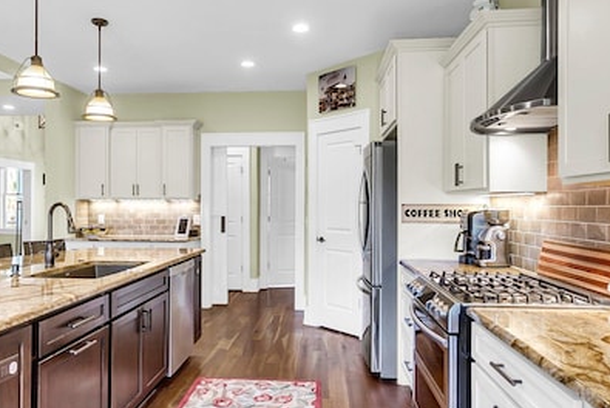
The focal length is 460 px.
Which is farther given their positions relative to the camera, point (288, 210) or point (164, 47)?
point (288, 210)

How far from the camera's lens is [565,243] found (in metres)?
2.38

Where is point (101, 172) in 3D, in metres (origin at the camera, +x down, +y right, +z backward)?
(-0.41, -2.63, -5.81)

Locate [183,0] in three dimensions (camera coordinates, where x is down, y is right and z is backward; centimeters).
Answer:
(-147, -89, -330)

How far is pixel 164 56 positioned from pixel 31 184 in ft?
20.9

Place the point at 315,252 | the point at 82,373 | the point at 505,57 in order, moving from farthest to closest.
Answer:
the point at 315,252 > the point at 505,57 > the point at 82,373

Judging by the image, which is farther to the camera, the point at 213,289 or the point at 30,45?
the point at 213,289

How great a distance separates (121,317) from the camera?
8.37 feet

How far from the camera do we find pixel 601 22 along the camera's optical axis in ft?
5.07

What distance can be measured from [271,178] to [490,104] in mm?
5011

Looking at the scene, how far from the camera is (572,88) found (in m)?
1.71

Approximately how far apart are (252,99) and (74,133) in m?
2.32

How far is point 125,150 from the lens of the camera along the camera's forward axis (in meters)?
5.79

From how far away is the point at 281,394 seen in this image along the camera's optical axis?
10.7 ft

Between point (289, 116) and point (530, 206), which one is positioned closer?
point (530, 206)

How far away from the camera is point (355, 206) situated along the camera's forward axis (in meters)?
4.66

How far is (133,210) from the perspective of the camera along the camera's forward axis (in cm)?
606

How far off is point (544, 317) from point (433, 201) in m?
1.87

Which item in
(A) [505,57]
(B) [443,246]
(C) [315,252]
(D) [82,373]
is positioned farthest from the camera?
(C) [315,252]

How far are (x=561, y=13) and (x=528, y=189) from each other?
1.04 metres

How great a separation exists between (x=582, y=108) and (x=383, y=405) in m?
2.29

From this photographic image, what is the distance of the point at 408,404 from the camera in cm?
320

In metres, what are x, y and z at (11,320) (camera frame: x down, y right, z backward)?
(0.41, -1.04, -1.59)
